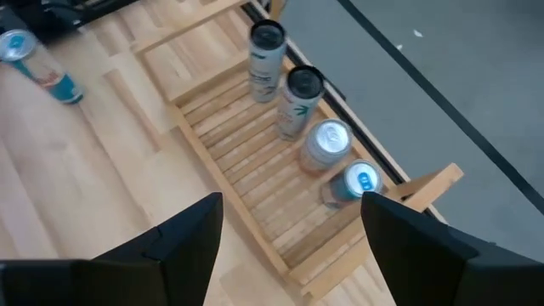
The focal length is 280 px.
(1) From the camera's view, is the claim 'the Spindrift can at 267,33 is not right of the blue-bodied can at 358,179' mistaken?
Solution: no
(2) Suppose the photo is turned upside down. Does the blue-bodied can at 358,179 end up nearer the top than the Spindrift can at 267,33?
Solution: yes
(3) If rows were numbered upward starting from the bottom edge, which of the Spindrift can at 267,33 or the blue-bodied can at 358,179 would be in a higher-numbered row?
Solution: the Spindrift can
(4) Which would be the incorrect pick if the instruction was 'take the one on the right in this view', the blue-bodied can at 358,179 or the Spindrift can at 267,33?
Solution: the Spindrift can
